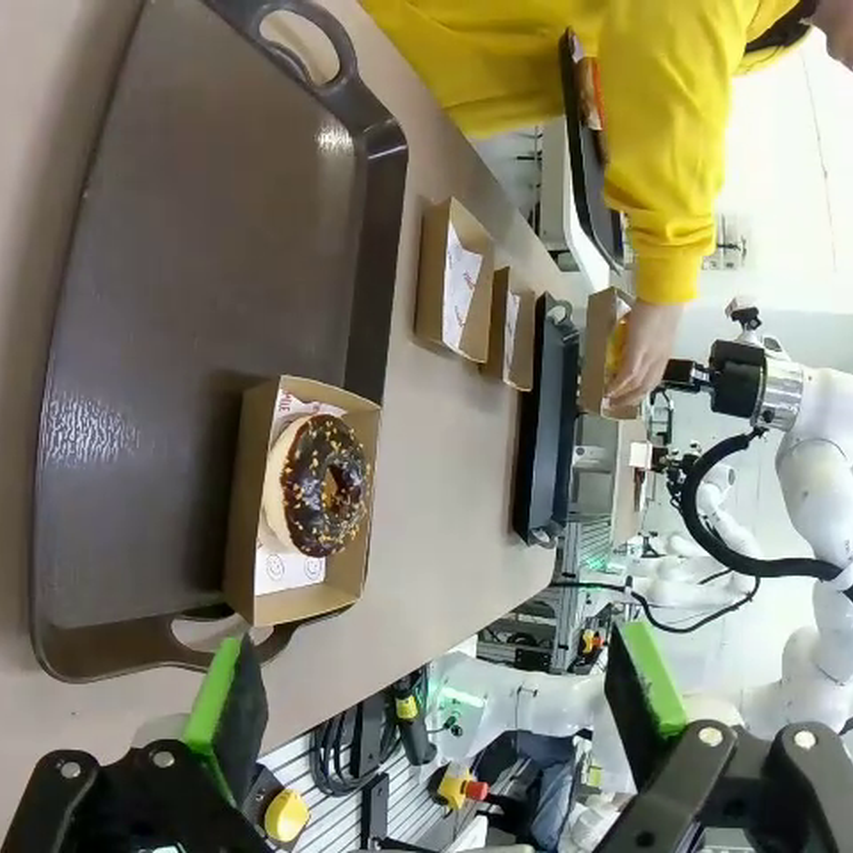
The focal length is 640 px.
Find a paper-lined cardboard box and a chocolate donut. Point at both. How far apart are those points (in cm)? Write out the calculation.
Paper-lined cardboard box: at (502, 329), depth ~ 76.8 cm
Chocolate donut: at (317, 461), depth ~ 39.9 cm
Offset in the image plane ~ 21.2 cm
Depth offset = 76.8 - 39.9 = 36.9 cm
Straight-line distance = sqrt(offset in the image plane**2 + depth offset**2) = sqrt(21.2**2 + 36.9**2) = 42.6 cm
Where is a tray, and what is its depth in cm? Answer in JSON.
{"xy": [233, 258], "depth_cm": 36.0}
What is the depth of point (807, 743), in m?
0.089
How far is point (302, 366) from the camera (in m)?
0.433
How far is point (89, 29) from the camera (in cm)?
24.0
